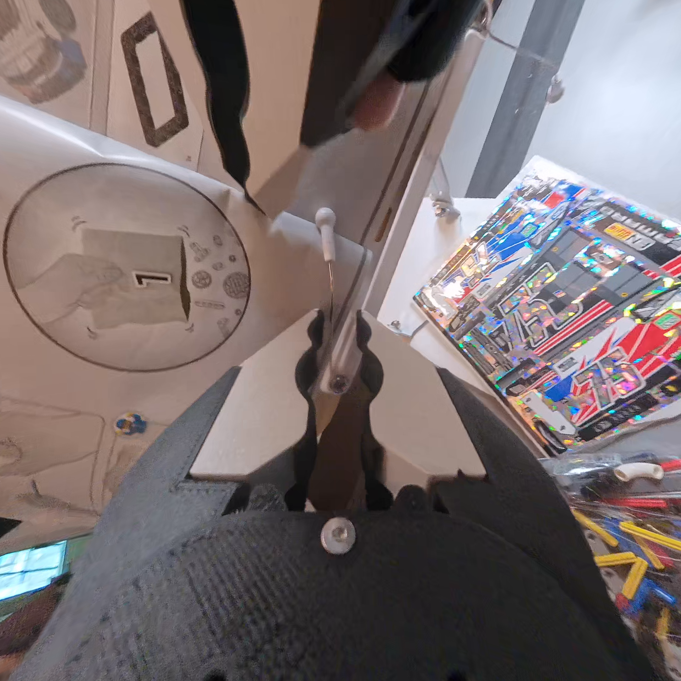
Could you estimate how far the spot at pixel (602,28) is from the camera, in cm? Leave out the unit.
23.1

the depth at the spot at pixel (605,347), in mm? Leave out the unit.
202

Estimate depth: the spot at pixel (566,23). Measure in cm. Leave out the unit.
25.2

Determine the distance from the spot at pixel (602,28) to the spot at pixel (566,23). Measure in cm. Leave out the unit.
3.6

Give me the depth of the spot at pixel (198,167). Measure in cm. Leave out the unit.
12.8

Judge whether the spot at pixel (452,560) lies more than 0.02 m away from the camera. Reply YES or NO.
YES

